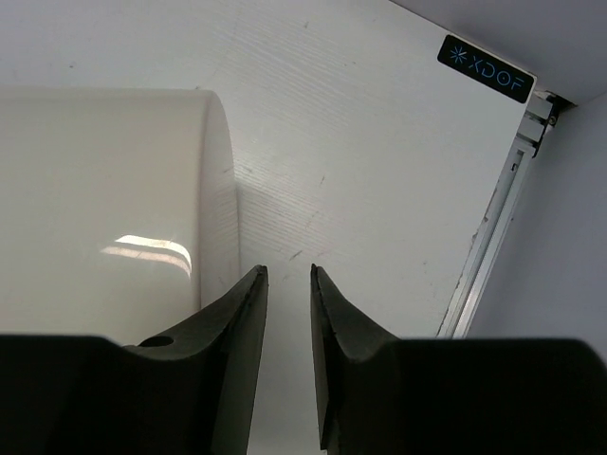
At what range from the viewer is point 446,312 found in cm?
38.2

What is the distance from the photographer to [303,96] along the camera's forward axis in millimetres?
379

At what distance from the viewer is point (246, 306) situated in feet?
0.343

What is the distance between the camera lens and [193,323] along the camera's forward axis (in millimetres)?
88

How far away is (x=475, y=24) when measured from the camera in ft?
1.237

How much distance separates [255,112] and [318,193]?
0.104 m

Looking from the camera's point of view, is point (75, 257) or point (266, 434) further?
point (266, 434)

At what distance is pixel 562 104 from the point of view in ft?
1.405

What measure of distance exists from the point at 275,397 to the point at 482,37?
0.428 m

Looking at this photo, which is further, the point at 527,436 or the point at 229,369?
the point at 229,369

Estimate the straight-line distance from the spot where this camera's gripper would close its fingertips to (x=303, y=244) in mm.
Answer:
222

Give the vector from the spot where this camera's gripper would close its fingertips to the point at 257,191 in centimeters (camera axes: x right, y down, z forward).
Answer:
(-4.0, -5.7, 22.0)

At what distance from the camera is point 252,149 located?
1.219 feet

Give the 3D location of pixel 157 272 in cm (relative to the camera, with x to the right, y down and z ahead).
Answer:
(-4.6, 1.2, 11.7)

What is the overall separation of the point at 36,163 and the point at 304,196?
265mm

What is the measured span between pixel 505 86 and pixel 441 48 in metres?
0.082

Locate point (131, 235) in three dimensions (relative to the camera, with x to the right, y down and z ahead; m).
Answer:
(-0.055, 0.001, 0.118)

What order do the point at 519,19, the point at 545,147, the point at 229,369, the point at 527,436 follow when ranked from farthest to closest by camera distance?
the point at 545,147 → the point at 519,19 → the point at 229,369 → the point at 527,436

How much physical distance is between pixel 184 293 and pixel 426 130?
0.344 metres

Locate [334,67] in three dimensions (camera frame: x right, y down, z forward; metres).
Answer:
(0.032, -0.172, 0.384)

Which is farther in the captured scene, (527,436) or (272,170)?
(272,170)

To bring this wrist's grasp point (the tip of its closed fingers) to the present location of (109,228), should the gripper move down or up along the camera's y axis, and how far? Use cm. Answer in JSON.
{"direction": "up", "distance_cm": 1.8}

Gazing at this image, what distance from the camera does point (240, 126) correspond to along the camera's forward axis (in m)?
0.372

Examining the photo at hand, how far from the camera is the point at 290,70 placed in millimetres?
379

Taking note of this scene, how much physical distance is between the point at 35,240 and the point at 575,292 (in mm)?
379

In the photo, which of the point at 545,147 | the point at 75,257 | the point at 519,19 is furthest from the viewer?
the point at 545,147

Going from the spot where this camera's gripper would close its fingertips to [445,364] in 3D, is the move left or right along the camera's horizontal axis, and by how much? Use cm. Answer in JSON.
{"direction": "right", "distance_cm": 1.9}
